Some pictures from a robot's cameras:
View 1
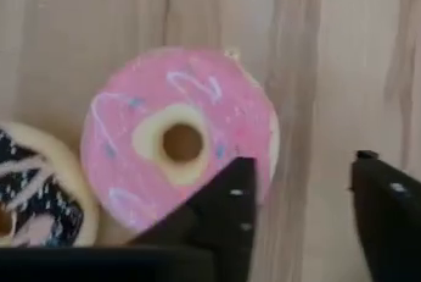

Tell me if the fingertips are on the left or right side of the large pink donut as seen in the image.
right
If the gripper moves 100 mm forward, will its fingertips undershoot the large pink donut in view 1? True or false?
false
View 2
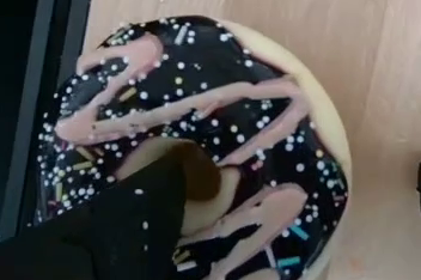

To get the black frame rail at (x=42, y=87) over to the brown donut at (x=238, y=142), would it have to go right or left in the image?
right
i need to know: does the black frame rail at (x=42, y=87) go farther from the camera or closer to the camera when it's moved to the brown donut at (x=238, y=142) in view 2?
closer
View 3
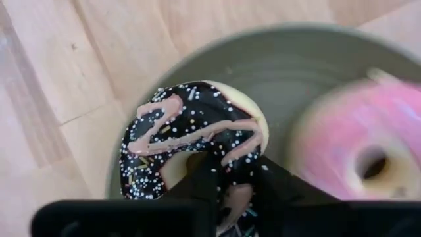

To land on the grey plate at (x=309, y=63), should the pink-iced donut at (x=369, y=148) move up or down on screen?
up
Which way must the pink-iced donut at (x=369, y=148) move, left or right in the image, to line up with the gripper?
left
